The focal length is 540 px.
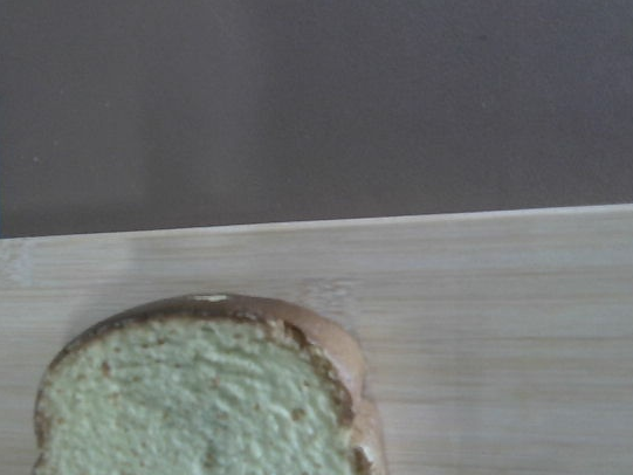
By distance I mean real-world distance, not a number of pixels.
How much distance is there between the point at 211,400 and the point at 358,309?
0.173ft

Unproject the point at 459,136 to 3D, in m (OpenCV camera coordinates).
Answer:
(0.046, -0.033, 0.176)

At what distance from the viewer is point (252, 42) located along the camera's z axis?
18.6 cm

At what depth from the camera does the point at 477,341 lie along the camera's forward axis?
0.165 m

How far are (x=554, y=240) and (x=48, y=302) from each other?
16.8cm

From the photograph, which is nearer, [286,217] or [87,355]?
[87,355]

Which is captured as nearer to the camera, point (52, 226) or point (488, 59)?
point (488, 59)

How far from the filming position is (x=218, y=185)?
7.55 inches

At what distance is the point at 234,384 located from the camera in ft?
0.515

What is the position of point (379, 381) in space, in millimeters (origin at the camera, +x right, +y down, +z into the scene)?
(20, 46, 172)

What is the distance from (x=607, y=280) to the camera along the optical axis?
15.9 cm

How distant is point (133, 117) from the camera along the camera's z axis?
19.6cm

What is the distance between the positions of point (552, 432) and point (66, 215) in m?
0.184

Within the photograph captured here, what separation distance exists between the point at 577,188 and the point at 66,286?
172 millimetres

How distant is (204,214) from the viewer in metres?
0.193

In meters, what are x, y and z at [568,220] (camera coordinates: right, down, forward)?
(0.073, -0.005, 0.160)

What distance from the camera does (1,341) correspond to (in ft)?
0.629

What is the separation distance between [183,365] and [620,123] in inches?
5.93

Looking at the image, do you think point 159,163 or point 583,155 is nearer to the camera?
point 583,155

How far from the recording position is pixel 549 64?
169 millimetres

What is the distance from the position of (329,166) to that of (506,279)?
0.219 feet
